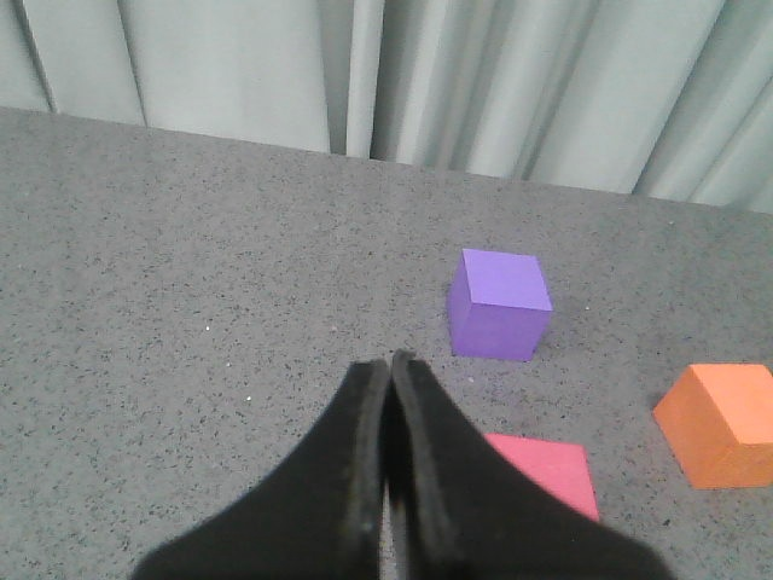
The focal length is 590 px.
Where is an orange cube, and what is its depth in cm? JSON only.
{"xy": [715, 413], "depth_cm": 38.4}
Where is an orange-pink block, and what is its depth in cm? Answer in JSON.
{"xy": [557, 465], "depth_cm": 33.5}
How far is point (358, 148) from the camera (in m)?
0.659
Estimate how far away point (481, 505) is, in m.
0.068
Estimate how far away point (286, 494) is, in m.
0.070
